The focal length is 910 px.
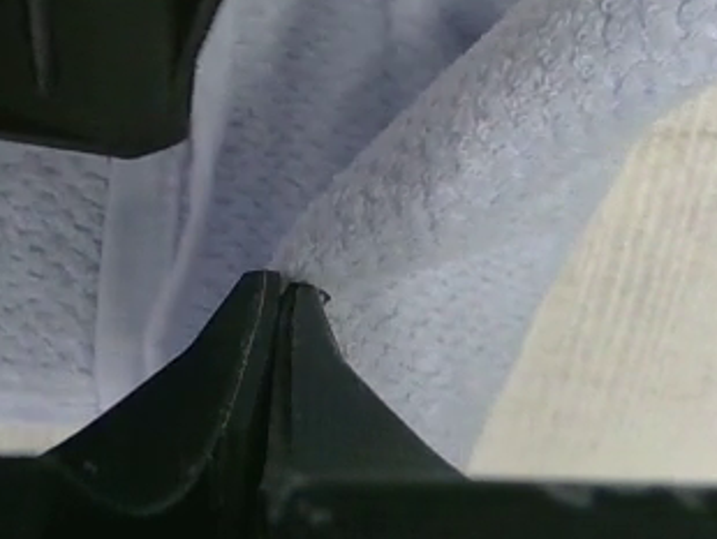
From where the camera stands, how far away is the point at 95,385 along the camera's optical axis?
190 mm

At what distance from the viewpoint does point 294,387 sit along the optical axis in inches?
3.80

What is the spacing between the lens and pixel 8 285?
17.8 centimetres

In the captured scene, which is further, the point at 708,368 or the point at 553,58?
the point at 708,368

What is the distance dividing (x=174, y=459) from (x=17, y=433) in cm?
13.2

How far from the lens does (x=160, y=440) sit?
82 mm

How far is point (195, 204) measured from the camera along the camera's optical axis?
0.177 meters

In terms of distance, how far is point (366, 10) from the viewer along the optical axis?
180 mm

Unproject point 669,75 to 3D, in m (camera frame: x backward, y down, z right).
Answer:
(-0.126, -0.027, 0.043)

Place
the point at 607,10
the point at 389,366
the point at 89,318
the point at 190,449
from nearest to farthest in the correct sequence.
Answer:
the point at 190,449, the point at 607,10, the point at 389,366, the point at 89,318

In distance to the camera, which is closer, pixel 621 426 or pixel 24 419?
pixel 24 419

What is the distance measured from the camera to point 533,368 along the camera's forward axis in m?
0.236

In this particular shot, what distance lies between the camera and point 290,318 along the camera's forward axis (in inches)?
4.81

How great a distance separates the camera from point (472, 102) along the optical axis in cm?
13.2

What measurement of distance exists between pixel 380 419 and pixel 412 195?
0.173ft

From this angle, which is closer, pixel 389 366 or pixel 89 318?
pixel 389 366

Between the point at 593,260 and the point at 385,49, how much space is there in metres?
0.083

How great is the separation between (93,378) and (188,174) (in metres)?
0.049

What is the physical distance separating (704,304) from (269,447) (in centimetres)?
19.3

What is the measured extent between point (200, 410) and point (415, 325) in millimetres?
76

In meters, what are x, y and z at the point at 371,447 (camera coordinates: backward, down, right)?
(-0.082, 0.016, 0.001)

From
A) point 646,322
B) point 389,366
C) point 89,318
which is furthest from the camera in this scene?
point 646,322

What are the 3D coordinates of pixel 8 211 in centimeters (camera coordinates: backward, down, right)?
(-17.2, -1.1, -6.8)
